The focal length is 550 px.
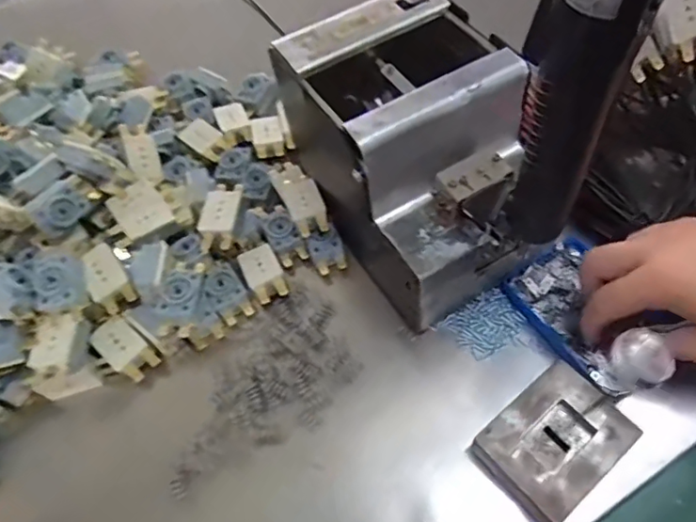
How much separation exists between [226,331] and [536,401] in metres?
0.226

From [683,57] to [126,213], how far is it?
1.424 feet

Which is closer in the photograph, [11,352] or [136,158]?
[11,352]

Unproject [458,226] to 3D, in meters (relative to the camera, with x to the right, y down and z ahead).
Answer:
(0.072, -0.022, 0.349)

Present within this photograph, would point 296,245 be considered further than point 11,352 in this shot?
Yes

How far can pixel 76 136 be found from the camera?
499 mm

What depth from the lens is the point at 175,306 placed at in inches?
15.36

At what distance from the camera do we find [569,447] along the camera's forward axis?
1.068 ft

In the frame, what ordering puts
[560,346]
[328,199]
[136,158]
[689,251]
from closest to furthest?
[689,251]
[560,346]
[328,199]
[136,158]

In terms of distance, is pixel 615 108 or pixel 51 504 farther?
pixel 615 108

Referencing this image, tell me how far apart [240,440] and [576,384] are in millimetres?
221

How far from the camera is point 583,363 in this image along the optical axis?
14.39 inches

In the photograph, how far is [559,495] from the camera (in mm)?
304

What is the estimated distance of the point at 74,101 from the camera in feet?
1.820

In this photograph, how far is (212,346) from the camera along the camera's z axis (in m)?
0.411

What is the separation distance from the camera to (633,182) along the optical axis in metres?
0.558

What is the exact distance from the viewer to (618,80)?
0.731 ft

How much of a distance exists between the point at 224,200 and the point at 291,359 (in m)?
0.134

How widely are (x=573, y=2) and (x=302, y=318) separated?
0.284 metres

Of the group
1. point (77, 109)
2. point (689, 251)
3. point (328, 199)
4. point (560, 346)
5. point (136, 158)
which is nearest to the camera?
point (689, 251)

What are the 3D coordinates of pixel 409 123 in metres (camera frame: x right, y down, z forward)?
(0.036, -0.080, 0.319)

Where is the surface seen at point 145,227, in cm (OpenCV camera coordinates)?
(-15.7, -2.6, 43.4)

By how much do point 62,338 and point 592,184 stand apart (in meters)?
0.393
